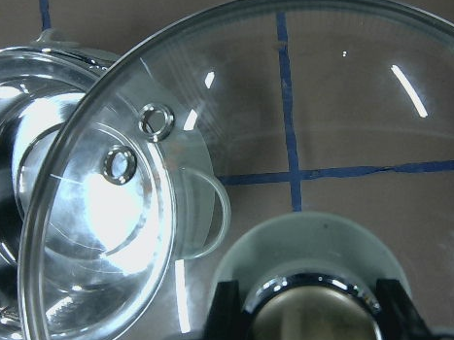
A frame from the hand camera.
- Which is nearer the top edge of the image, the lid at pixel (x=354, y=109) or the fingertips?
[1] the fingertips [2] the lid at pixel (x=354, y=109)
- [2] the lid at pixel (x=354, y=109)
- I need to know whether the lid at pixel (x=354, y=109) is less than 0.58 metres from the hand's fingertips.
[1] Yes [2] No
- [1] Yes
